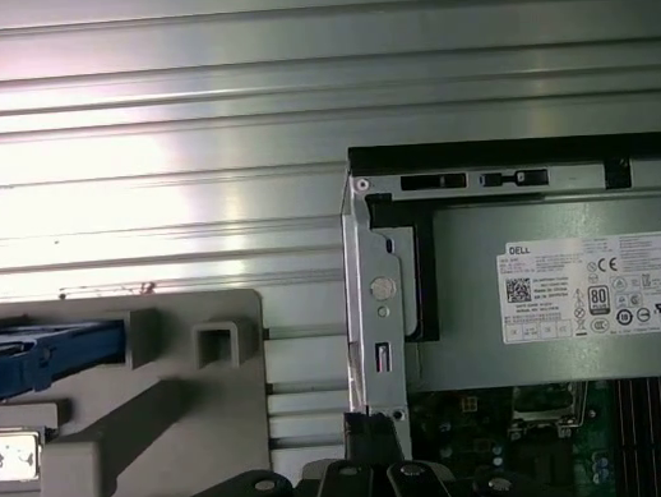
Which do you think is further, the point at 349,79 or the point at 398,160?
the point at 349,79

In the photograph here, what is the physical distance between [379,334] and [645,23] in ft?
1.152

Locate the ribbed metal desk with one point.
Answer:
(184, 59)

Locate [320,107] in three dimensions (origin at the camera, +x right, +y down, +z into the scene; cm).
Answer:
(-0.7, -10.5, 37.6)

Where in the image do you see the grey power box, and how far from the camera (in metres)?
(565, 295), 0.212 metres

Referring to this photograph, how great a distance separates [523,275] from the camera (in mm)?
212

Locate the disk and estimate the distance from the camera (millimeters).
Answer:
(31, 359), 228 millimeters

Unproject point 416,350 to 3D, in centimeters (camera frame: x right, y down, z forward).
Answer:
(3.6, 4.3, 21.1)

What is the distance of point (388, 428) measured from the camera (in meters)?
0.146

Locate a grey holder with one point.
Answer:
[184,422]

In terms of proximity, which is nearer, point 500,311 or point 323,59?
point 500,311

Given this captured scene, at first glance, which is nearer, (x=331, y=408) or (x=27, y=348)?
(x=27, y=348)

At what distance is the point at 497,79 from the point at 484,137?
0.045 metres

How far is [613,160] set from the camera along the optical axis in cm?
20.3

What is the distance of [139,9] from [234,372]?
11.06 inches

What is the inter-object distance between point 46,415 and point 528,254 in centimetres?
33.4

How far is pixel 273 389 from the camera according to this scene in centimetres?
37.0

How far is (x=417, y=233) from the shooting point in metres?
0.202

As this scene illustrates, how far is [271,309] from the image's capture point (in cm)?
37.1

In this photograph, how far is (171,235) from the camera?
0.374 m

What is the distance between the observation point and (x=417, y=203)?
8.03 inches
